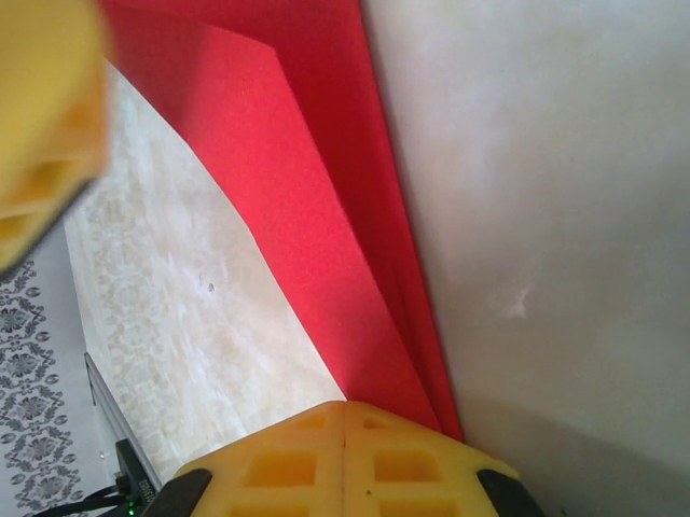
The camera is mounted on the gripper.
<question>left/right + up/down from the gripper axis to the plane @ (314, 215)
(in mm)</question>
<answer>left by 7; up by 45</answer>
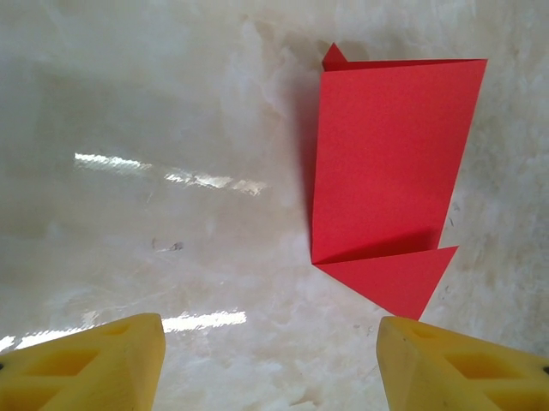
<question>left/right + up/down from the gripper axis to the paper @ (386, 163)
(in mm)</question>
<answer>right by 57; up by 19</answer>
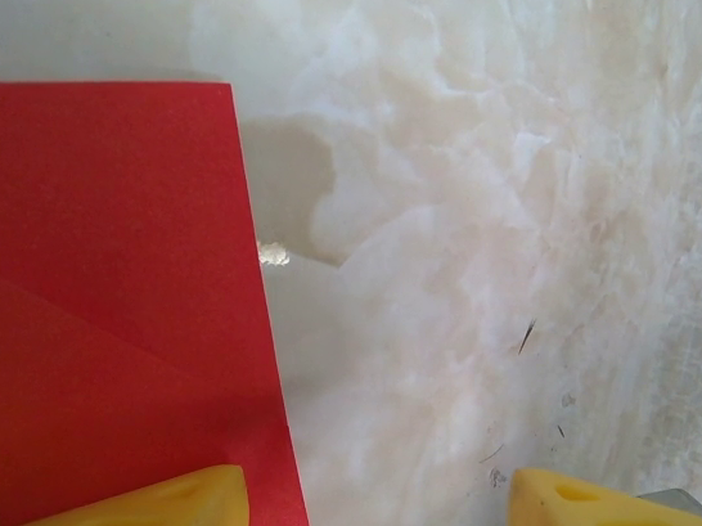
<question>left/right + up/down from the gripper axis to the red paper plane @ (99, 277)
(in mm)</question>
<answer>left by 41; up by 44</answer>
